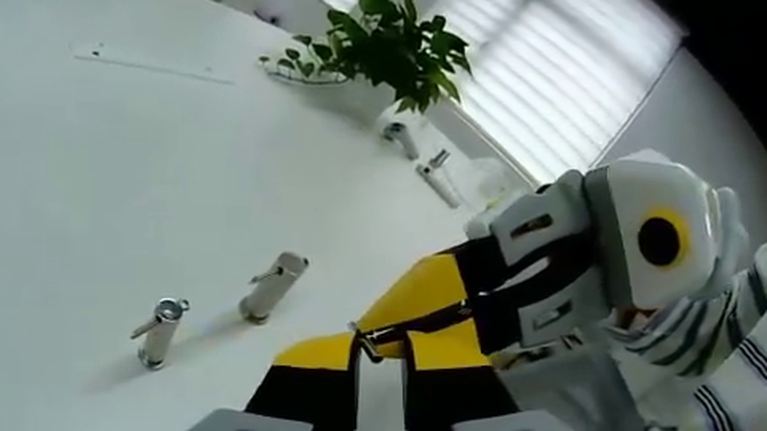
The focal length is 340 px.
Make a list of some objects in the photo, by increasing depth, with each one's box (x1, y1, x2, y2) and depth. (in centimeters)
1. silver metal lighter: [131, 299, 189, 370], 13.0 cm
2. silver metal lighter: [240, 252, 308, 324], 20.8 cm

